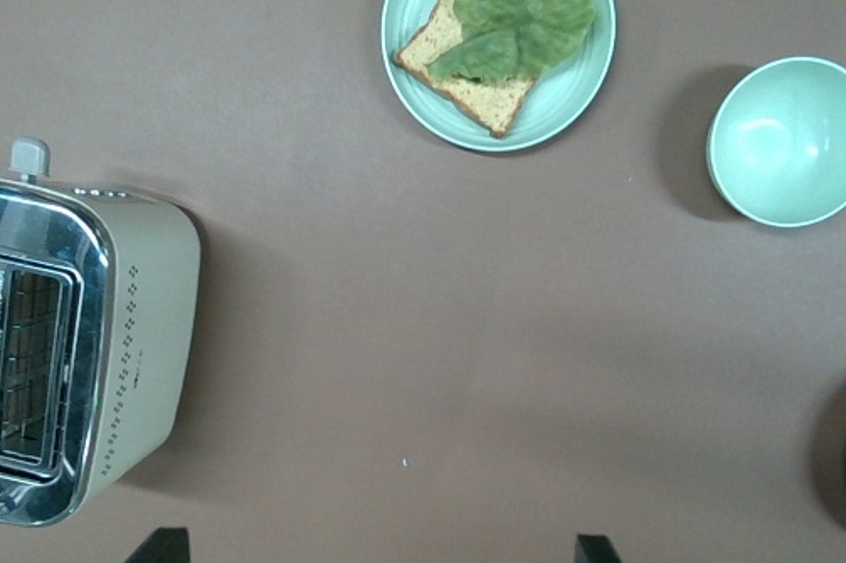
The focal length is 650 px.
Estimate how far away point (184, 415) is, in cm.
64.0
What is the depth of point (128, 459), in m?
0.549
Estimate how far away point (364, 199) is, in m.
0.601
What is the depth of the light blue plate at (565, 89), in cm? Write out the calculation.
Actual size ≈ 19.9 cm
Edges: (382, 31), (614, 31)
Size in pixels = 614 − 382 = 232 px
Depth = focal length × actual size / size in pixels = 650 × 19.9 / 232 = 55.8 cm
